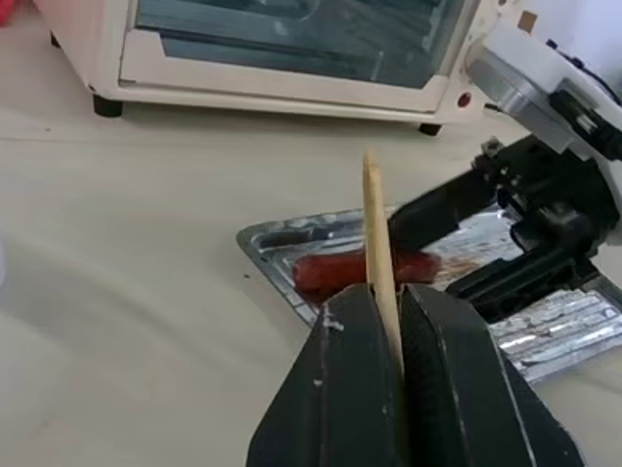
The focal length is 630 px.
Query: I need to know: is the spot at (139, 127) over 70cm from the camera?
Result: Nope.
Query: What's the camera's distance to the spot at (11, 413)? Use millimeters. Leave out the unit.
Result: 211
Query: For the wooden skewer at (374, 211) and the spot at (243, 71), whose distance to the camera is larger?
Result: spot at (243, 71)
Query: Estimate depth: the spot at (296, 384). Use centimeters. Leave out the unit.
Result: 7
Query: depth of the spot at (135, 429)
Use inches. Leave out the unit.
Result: 9
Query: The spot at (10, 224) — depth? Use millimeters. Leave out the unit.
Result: 299
